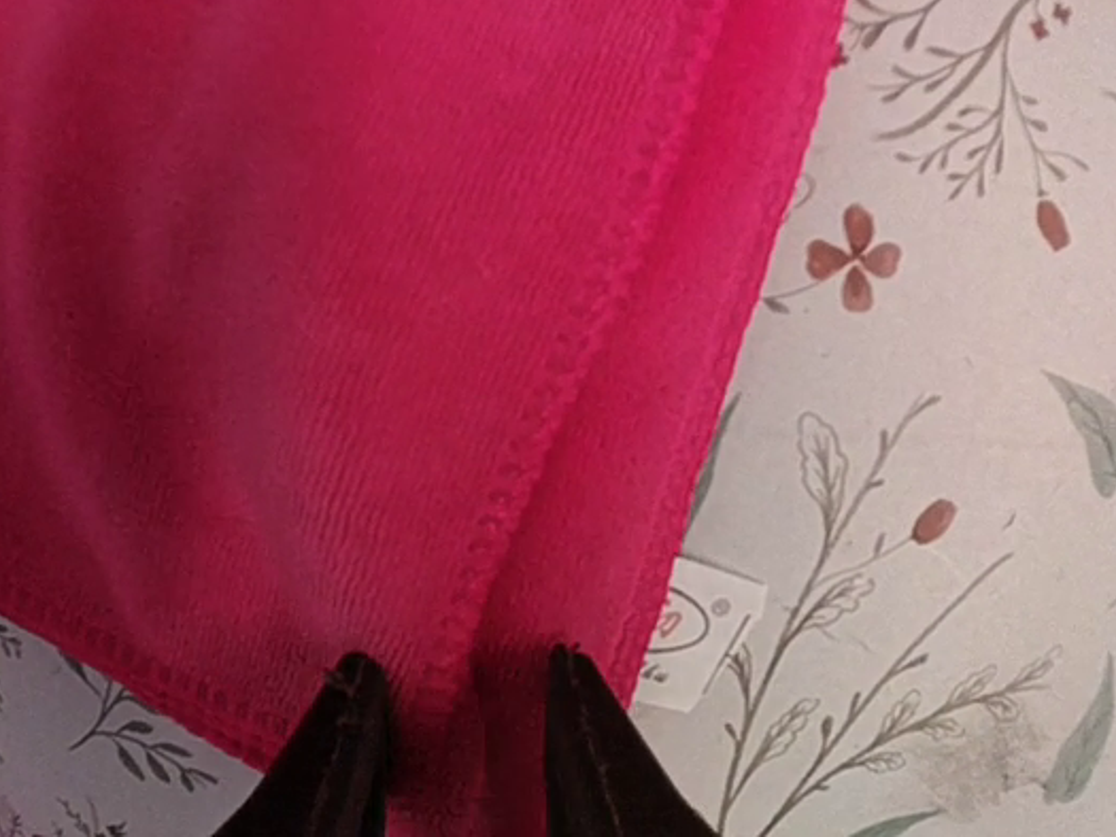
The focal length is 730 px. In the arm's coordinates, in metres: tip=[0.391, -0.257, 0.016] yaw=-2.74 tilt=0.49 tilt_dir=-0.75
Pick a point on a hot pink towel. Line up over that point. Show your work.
Hot pink towel: at (324, 243)
Going straight down, the gripper lands at: (465, 682)
Gap right in the picture ≈ -0.015 m
Gap up in the picture ≈ 0.060 m
Picture right, in the arm's axes = (cos(yaw), sin(yaw)) = (cos(-2.74), sin(-2.74)) = (-0.920, -0.391)
Picture up, in the arm's axes = (-sin(yaw), cos(yaw)) = (0.391, -0.920)
Move = gap right × picture right + gap up × picture up = -0.015 × (-0.920, -0.391) + 0.060 × (0.391, -0.920) = (0.037, -0.049) m
Goal = tip + move = (0.391, -0.257) + (0.037, -0.049) = (0.428, -0.306) m
Length of the move = √(0.037² + (-0.049)²) = 0.061 m
Lined up to begin with (within 0.02 m)? 0.061 ≥ 0.02, so no
